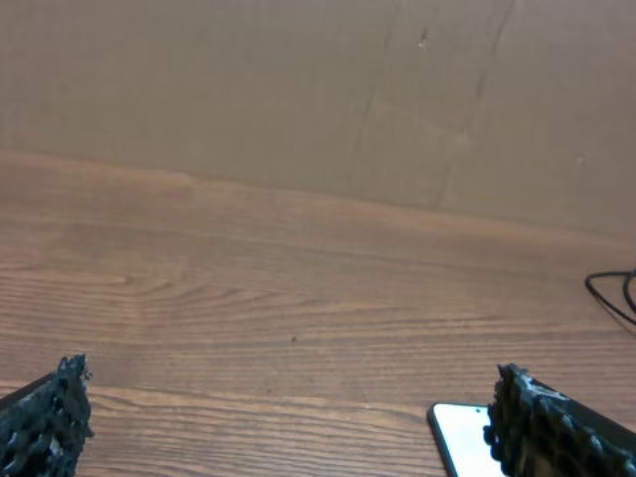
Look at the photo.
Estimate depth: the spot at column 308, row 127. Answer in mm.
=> 594
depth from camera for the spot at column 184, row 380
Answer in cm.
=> 29.6
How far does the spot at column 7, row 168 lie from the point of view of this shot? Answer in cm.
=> 50.4
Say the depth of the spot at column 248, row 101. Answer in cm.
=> 56.7
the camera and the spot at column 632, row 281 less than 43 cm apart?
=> No.
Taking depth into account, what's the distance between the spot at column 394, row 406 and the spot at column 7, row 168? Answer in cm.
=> 51.8
